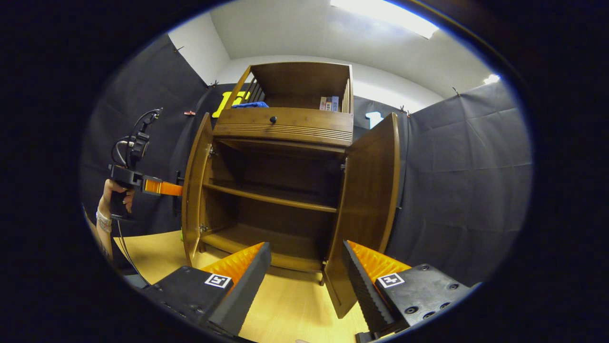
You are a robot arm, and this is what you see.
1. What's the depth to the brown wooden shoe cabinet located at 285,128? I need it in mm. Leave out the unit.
521
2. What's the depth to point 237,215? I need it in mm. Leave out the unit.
849
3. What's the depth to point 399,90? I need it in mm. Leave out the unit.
1269
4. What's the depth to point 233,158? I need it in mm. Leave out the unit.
732
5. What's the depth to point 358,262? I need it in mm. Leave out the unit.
97
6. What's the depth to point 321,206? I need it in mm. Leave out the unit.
528
